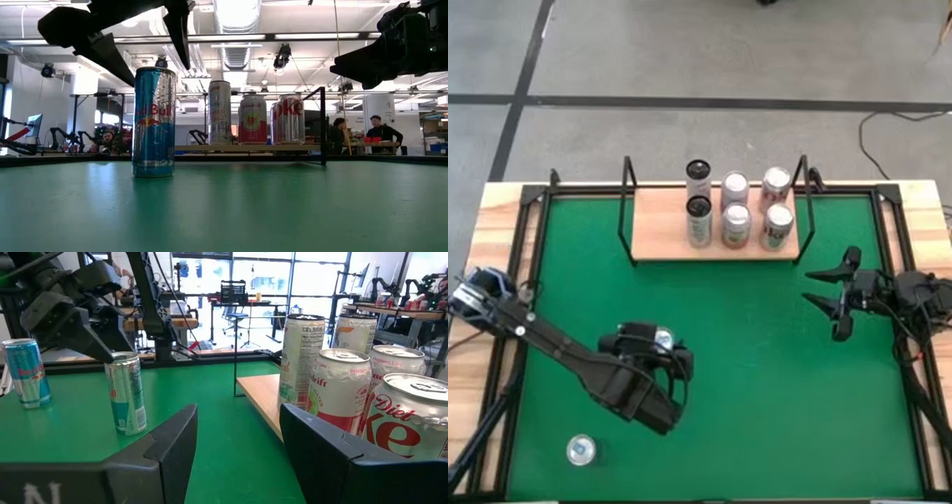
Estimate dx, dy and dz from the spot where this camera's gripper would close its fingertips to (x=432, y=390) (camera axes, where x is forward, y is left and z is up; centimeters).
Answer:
(6.4, -14.8, 0.9)

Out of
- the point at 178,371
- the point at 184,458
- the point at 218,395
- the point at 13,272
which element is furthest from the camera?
the point at 178,371

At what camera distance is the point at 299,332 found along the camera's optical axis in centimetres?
31.6

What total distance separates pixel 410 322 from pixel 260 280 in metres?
2.052

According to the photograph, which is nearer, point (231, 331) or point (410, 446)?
point (410, 446)

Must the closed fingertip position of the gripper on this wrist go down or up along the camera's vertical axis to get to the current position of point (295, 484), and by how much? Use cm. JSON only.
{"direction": "down", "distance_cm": 12.3}

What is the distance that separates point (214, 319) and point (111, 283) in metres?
3.137

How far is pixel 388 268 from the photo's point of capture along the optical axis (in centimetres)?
285.4

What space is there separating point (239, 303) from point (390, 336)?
1805 mm

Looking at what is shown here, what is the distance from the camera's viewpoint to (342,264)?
11.435ft

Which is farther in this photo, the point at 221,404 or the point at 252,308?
the point at 252,308

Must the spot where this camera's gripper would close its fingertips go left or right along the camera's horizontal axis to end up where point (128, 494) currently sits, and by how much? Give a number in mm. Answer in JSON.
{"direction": "left", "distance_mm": 29}

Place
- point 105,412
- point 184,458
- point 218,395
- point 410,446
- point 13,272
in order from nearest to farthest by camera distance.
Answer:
1. point 184,458
2. point 410,446
3. point 13,272
4. point 105,412
5. point 218,395

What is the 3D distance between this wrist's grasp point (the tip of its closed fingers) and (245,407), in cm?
38.8

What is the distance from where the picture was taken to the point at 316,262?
136.25 inches

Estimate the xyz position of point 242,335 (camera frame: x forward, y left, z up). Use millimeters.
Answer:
(3382, -267, 629)

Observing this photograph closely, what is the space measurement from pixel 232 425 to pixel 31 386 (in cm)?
40.7

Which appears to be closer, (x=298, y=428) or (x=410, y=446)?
(x=298, y=428)

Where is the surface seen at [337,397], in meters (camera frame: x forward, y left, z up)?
(0.253, -0.126, -0.021)

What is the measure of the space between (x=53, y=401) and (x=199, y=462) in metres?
0.388

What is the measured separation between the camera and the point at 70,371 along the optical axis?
0.655m

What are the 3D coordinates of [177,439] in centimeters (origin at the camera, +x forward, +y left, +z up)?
(7.3, 1.5, -1.9)

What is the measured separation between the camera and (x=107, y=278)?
0.332 m

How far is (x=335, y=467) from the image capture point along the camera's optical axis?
0.065 metres

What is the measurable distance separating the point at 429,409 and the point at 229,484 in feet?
0.756

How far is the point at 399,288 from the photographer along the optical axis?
2.546 meters

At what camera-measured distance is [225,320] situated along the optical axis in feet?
11.200
